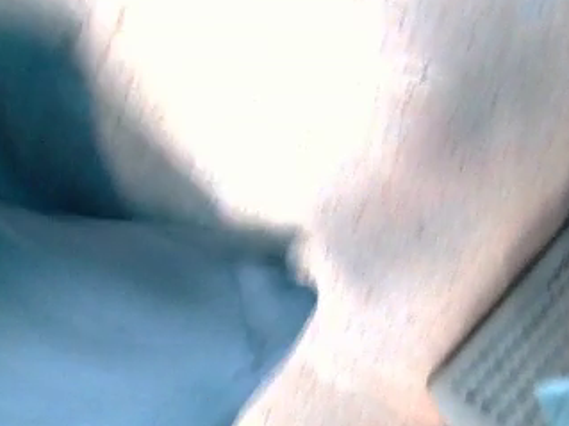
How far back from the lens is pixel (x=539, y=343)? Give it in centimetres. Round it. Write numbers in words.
Fifty-three centimetres
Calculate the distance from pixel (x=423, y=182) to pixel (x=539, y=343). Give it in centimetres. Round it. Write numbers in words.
Twenty-four centimetres
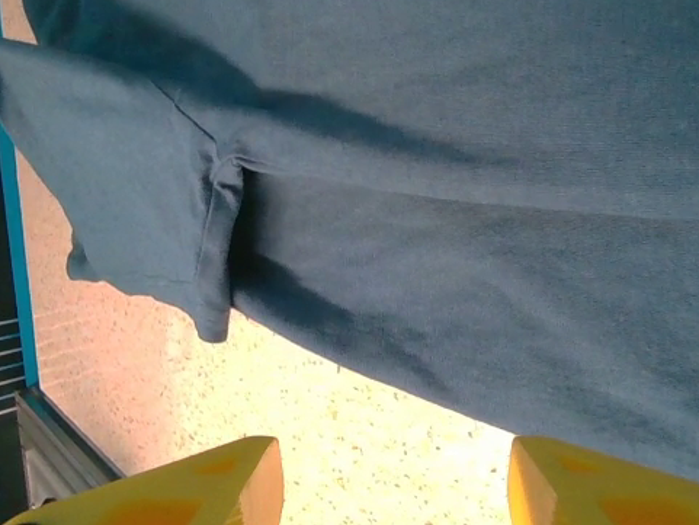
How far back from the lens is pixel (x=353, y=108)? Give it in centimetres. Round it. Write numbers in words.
Twenty-three centimetres
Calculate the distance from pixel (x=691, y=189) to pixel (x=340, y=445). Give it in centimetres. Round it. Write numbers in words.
Nineteen centimetres
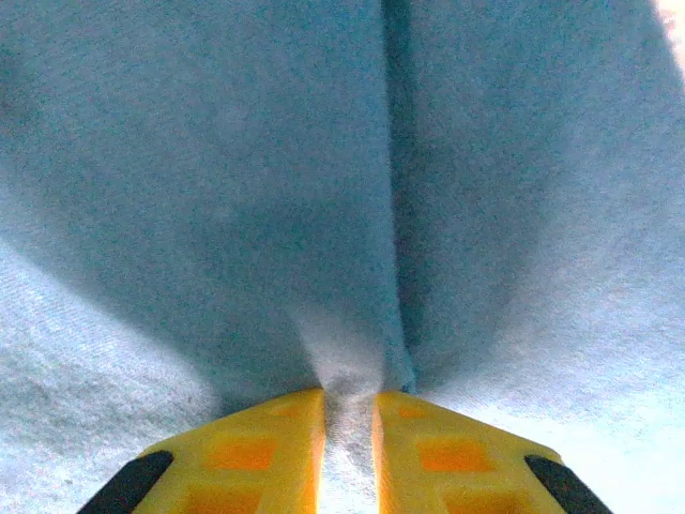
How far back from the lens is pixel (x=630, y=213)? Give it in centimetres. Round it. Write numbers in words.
Nine centimetres
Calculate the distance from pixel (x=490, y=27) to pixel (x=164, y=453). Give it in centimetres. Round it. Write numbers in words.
Eight centimetres
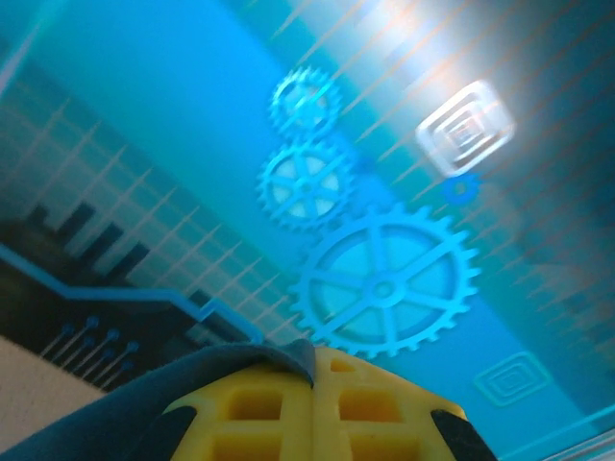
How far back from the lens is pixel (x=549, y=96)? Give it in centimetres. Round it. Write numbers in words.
Forty-three centimetres
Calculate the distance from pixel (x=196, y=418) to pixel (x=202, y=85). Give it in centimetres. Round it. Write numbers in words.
Forty-two centimetres
